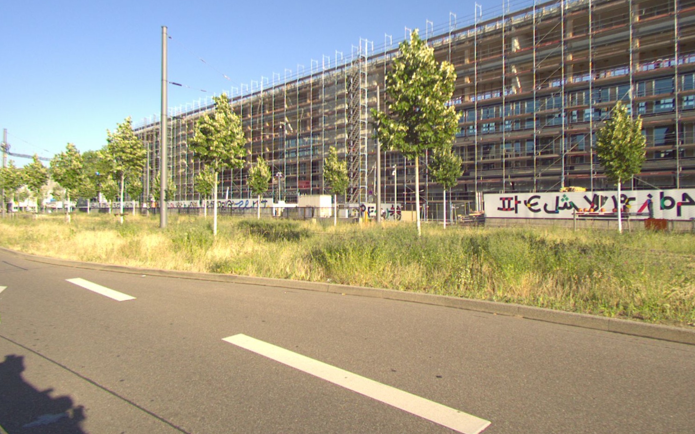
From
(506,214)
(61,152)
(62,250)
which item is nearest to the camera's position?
(62,250)

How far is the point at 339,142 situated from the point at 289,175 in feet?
37.7

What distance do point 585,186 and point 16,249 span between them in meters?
41.7

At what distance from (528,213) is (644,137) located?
17.4m

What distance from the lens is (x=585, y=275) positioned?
23.9ft

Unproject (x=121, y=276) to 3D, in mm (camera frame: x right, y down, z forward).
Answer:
(-4597, 1162, 9559)

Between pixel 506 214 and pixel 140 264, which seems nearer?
pixel 140 264

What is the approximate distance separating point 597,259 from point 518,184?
40.3 meters

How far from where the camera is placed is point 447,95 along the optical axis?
411 inches

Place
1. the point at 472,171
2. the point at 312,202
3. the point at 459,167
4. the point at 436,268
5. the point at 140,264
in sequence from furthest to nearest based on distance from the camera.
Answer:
the point at 312,202 → the point at 472,171 → the point at 459,167 → the point at 140,264 → the point at 436,268

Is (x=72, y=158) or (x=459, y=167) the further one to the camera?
(x=72, y=158)

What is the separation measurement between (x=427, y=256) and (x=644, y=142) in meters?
17.1

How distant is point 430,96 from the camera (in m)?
10.1

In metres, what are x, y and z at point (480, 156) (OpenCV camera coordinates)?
(13.63, -6.01, 46.84)

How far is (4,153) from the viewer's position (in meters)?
49.9

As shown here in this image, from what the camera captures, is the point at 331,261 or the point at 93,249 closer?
the point at 331,261

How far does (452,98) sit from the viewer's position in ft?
35.0

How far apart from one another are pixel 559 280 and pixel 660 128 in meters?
39.1

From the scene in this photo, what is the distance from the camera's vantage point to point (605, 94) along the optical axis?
39.4 m

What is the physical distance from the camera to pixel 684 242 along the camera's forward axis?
667 inches

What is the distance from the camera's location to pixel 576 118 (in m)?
41.6

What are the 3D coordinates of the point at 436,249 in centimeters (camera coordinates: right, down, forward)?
(179, 62, 925)

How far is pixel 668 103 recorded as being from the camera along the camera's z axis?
3792cm
